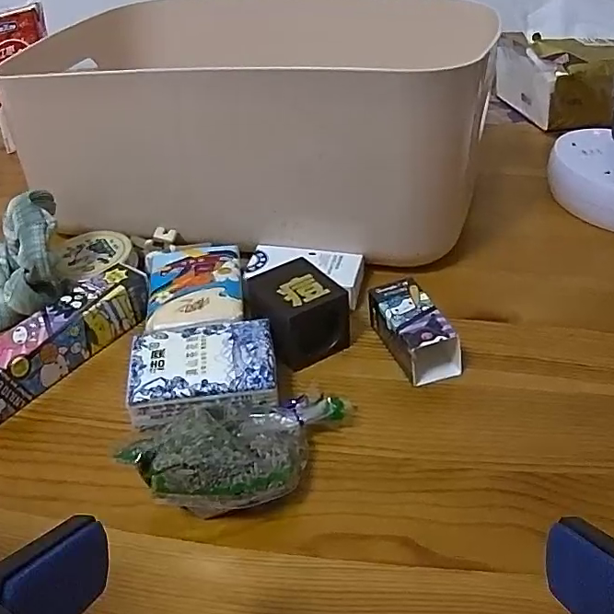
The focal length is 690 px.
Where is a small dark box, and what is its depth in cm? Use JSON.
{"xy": [417, 328], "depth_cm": 30.3}
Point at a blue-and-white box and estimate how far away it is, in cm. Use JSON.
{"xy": [200, 365], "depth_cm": 29.0}
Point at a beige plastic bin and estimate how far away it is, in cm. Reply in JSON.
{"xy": [249, 148], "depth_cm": 33.4}
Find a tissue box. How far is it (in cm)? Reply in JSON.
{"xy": [563, 88], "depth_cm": 50.9}
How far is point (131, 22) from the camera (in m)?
0.481
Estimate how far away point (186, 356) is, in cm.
29.4
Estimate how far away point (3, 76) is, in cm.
33.8
